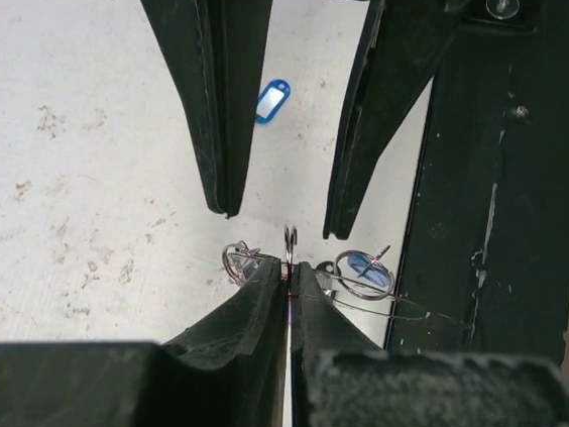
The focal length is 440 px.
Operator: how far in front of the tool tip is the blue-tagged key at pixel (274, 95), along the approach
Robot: 0.261m
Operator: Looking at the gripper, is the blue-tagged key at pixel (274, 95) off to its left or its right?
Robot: Left
